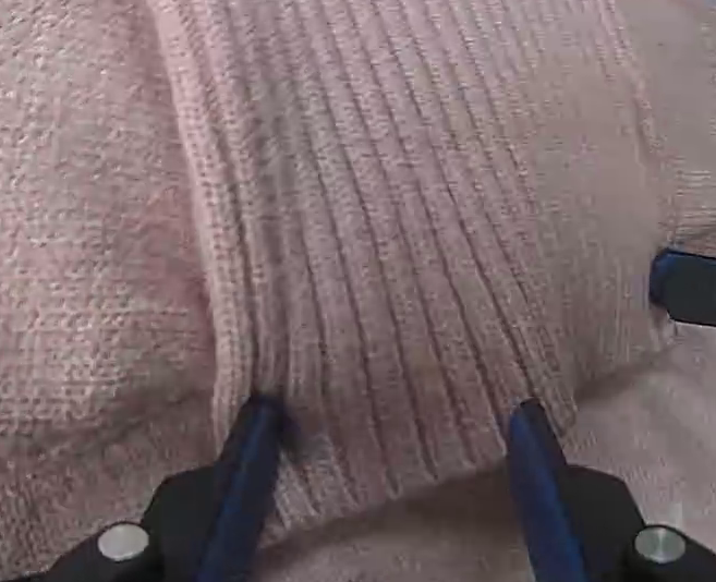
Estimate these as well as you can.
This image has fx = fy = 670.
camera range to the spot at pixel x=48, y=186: 103 millimetres
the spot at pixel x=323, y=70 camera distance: 130 millimetres
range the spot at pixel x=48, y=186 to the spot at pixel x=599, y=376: 147 millimetres
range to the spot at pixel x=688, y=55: 261 millimetres
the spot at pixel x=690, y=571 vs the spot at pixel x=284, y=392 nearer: The spot at pixel x=690, y=571
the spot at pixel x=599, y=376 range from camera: 178 millimetres
